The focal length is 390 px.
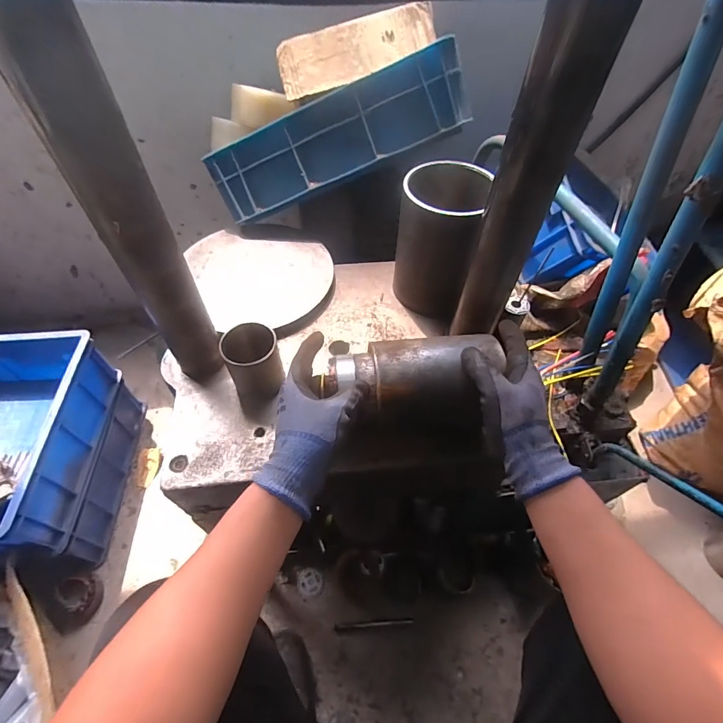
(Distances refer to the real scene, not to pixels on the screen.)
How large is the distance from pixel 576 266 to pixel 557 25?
505 millimetres

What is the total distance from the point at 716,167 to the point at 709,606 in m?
0.888

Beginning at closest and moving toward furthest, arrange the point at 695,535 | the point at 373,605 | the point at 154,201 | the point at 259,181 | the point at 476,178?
the point at 154,201 → the point at 476,178 → the point at 259,181 → the point at 373,605 → the point at 695,535

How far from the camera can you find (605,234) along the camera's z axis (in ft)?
1.909

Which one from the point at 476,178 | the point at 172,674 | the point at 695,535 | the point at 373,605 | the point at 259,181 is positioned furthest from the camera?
the point at 695,535

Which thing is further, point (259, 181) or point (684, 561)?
point (684, 561)

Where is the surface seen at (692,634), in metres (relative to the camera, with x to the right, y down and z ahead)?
(0.242, 0.199, 0.286)

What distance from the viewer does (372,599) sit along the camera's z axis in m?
0.774

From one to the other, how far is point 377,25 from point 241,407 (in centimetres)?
61.6

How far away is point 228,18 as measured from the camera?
0.711m

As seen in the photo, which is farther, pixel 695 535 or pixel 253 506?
pixel 695 535

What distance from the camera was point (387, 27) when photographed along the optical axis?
1.983ft

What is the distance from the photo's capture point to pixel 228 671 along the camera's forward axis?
0.308 meters

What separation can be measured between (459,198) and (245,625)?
0.584m

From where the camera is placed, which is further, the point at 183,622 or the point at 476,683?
the point at 476,683

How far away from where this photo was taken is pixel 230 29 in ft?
2.354

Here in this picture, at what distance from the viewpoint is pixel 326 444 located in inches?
14.58

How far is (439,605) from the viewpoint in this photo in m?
0.771

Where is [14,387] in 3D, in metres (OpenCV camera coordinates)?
(-0.778, 0.057, 0.877)

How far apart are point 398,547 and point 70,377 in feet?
2.359

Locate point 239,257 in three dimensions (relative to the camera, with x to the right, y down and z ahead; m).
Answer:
(-0.214, -0.182, 0.683)

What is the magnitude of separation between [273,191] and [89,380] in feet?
1.765

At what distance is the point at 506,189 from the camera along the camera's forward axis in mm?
395
